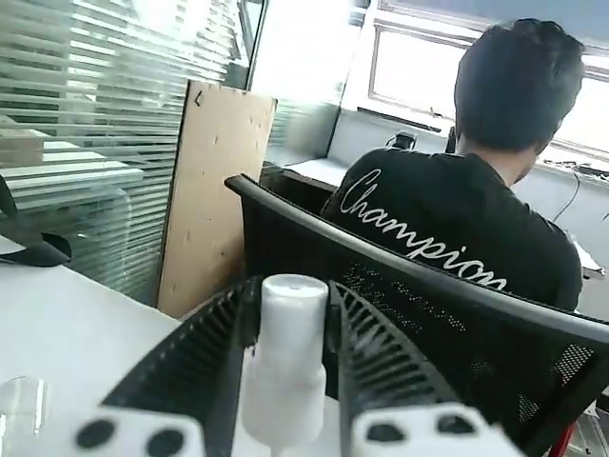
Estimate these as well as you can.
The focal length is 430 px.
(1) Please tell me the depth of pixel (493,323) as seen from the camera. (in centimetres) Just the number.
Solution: 44.1
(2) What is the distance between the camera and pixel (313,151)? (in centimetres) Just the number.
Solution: 170.5
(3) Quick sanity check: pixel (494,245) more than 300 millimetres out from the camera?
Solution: yes
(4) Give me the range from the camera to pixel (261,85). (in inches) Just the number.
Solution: 48.5
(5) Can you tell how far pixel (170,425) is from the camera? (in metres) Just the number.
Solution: 0.074
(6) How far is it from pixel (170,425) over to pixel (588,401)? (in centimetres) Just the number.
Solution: 49.4
